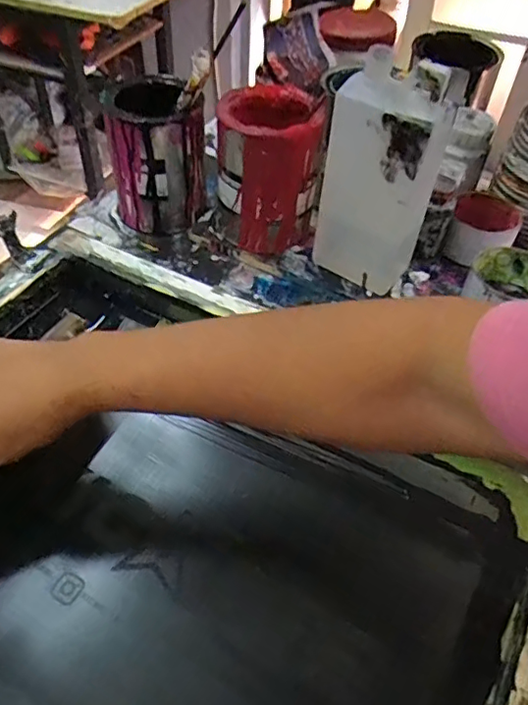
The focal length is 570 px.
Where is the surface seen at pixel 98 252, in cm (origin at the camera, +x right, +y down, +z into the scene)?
(-17.2, -10.4, 58.9)

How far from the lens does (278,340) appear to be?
1.039 ft

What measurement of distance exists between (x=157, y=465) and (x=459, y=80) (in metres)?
0.55

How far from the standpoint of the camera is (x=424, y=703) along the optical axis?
35.6cm

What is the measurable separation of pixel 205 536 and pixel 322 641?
111mm

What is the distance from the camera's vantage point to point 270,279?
0.63 m

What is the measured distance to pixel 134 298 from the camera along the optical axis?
575mm

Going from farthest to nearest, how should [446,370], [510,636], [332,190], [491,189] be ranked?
[491,189] → [332,190] → [510,636] → [446,370]

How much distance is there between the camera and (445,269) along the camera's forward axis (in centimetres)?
62.7

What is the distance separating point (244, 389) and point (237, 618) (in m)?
0.17

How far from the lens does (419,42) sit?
671 mm

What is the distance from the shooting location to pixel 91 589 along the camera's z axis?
0.40 m

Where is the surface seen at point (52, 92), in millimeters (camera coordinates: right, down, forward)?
(-713, -875, 1907)

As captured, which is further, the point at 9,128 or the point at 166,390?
the point at 9,128

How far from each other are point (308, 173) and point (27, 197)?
188.6 cm

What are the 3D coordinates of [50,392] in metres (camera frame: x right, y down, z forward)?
(-0.134, 0.025, 0.354)

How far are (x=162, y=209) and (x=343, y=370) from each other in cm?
42.5

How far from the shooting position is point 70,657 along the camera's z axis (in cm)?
37.1

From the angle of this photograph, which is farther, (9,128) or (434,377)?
(9,128)

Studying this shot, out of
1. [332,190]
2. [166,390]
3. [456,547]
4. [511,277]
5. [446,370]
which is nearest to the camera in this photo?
[446,370]

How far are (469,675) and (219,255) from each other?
0.47m

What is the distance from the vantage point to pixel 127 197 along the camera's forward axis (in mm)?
654

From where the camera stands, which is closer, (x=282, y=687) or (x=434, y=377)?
(x=434, y=377)
